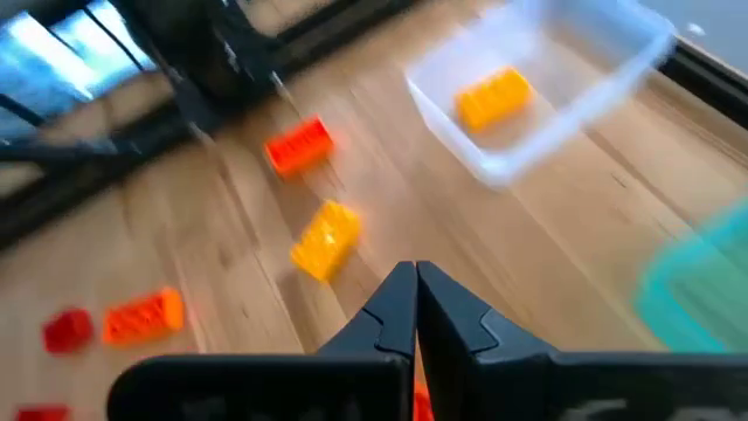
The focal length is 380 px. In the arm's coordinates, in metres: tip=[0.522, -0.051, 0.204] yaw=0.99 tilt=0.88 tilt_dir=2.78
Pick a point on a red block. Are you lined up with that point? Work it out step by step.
Red block: pixel (68, 331)
Spot straight below the gripper: (464, 361)
Offset right in the image ≈ -0.360 m
Offset up in the image ≈ 0.031 m
Image right, in the arm's axes = (cos(yaw), sin(yaw)) = (cos(0.99), sin(0.99)) = (0.549, 0.836)
Image up, in the arm's axes = (-sin(yaw), cos(yaw)) = (-0.836, 0.549)
Move = offset right * image right + offset up * image up = -0.360 * (0.549, 0.836) + 0.031 * (-0.836, 0.549) = (-0.224, -0.284) m
Goal = tip + move = (0.522, -0.051) + (-0.224, -0.284) = (0.298, -0.335) m
Length of the move = sqrt((-0.224)^2 + (-0.284)^2) = 0.362 m
Lined up (within 0.02 m)? 0.362 >= 0.02, so no
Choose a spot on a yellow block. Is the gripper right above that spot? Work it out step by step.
Yellow block: pixel (331, 234)
Spot straight below the gripper: (464, 361)
Offset right in the image ≈ -0.104 m
Offset up in the image ≈ 0.105 m
Image right, in the arm's axes = (cos(yaw), sin(yaw)) = (cos(0.99), sin(0.99)) = (0.549, 0.836)
Image up, in the arm's axes = (-sin(yaw), cos(yaw)) = (-0.836, 0.549)
Move = offset right * image right + offset up * image up = -0.104 * (0.549, 0.836) + 0.105 * (-0.836, 0.549) = (-0.145, -0.029) m
Goal = tip + move = (0.522, -0.051) + (-0.145, -0.029) = (0.377, -0.080) m
Length of the move = sqrt((-0.145)^2 + (-0.029)^2) = 0.148 m
Lined up (within 0.02 m)? 0.148 >= 0.02, so no
